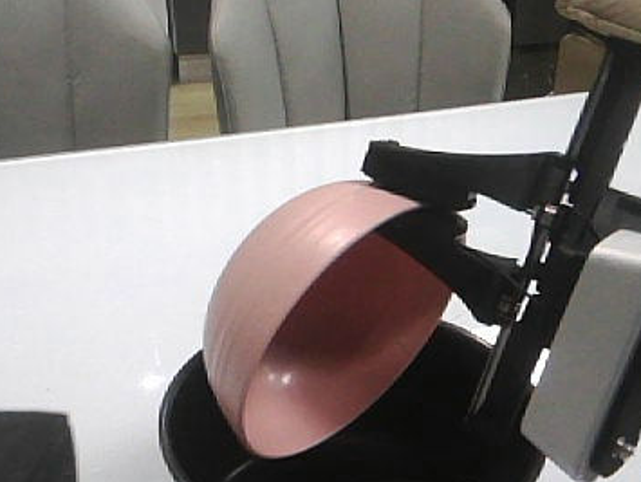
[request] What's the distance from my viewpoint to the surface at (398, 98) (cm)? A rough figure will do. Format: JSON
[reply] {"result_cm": 136}
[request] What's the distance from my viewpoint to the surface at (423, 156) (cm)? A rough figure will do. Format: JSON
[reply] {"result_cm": 32}
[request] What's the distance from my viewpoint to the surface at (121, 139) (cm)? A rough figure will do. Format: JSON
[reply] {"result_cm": 121}
